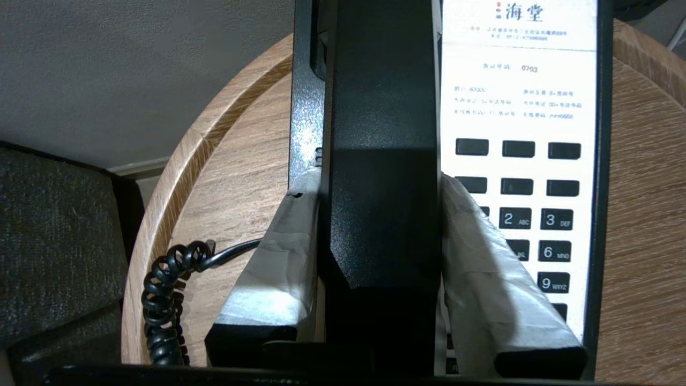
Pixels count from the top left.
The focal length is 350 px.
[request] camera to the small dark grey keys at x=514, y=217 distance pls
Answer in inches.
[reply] about 6.4 inches
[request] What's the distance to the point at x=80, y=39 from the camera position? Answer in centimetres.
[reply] about 31.1 centimetres
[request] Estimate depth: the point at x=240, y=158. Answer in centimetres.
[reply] about 21.3 centimetres
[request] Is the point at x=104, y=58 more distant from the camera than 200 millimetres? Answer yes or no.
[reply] yes
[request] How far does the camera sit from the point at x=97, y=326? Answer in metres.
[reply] about 0.589 metres
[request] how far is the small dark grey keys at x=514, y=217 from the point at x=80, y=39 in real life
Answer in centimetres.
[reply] about 38.3 centimetres
